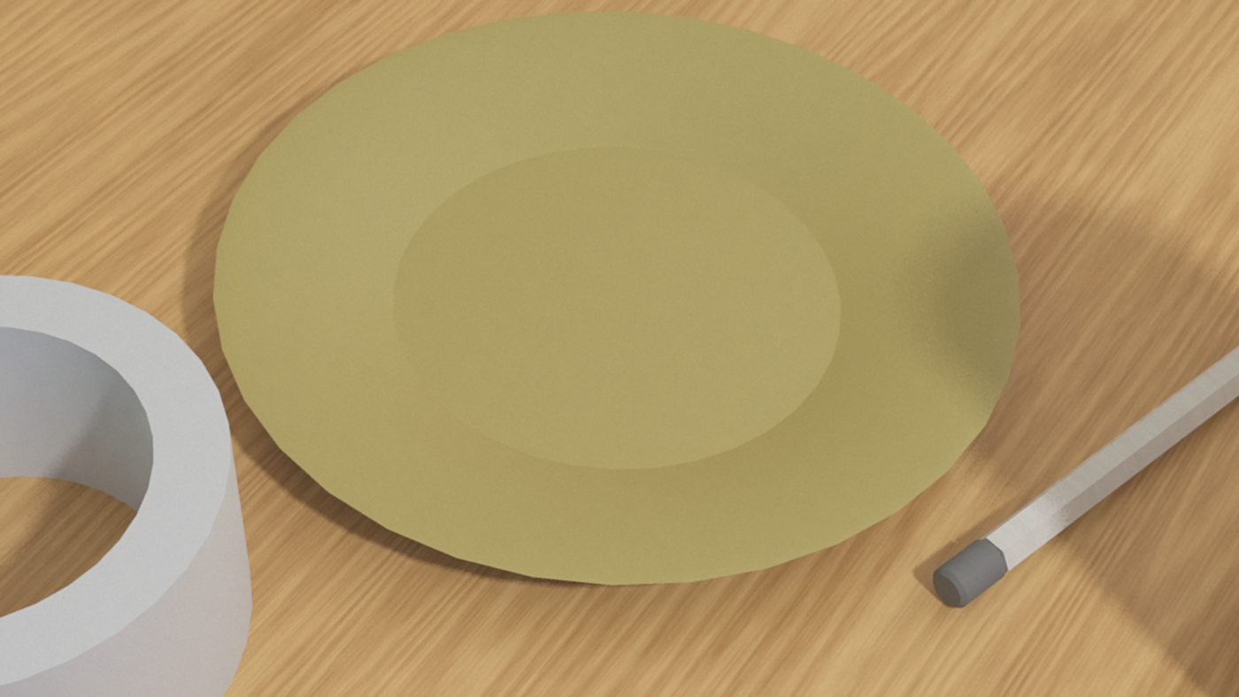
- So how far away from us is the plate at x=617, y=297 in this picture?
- 52.1 centimetres
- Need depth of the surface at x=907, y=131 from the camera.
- 54.9 centimetres
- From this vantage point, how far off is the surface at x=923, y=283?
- 51.8 centimetres
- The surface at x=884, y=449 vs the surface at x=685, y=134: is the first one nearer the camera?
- Yes
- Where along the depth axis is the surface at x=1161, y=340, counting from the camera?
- 52.4 centimetres
